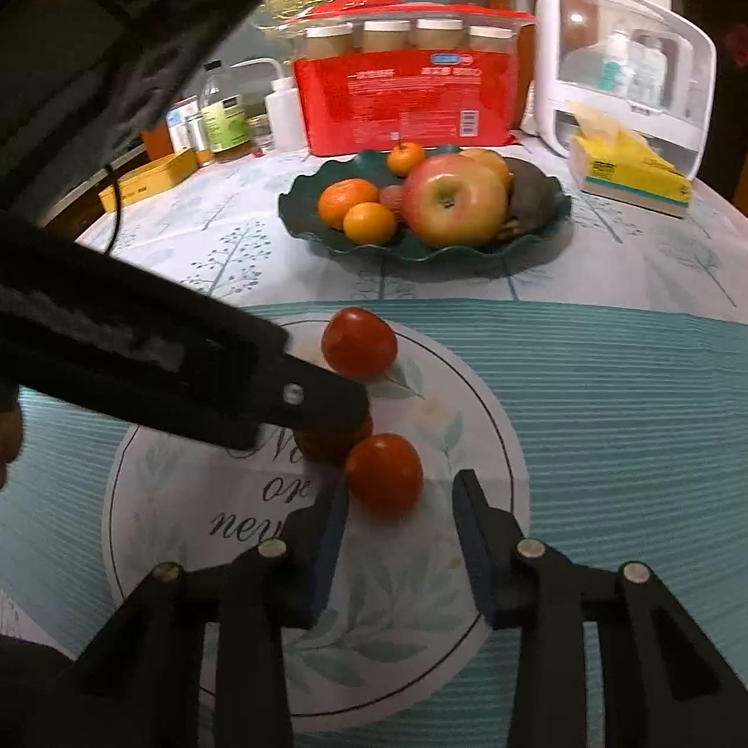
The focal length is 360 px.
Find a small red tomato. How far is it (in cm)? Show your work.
Position in the image: (360, 346)
Edges: (325, 328), (393, 362)
Apparent size = √((393 - 325)² + (362 - 328)²) = 76 px
Actual size ≈ 3.6 cm
Distance from the camera = focal length × actual size / apparent size = 360 × 3.6 / 76 = 17.1 cm
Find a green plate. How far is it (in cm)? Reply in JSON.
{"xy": [297, 204], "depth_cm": 27.0}
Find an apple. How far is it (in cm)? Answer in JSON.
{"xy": [452, 198], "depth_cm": 19.7}
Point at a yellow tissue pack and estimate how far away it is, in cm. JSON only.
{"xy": [614, 164], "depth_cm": 27.9}
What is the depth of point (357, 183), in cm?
24.0
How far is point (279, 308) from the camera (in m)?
0.215
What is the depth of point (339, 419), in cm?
11.4
